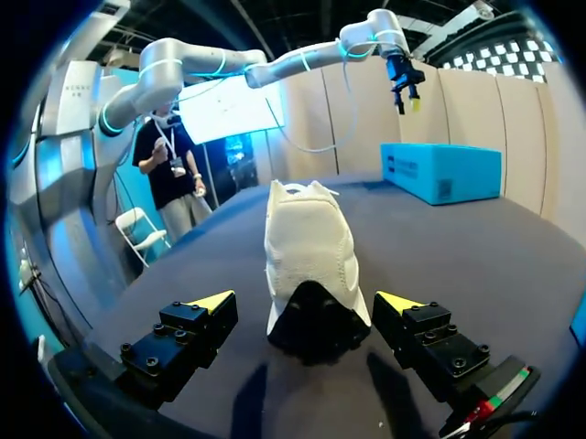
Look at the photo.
Behind pixel (188, 283), at a greater camera distance, sits pixel (406, 204), by 17.3 cm.
Pixel (178, 169) lies at roughly 97.1 cm from the camera.
The distance between the lens and pixel (331, 250) is 11.3 cm.
Seen from the camera, pixel (370, 76) lies further off than pixel (327, 292) by about 128.8 cm.
The estimated distance from pixel (331, 250) to pixel (370, 76) is 204.9 cm.
The z-distance from the camera to pixel (426, 284) is 17.9 cm.
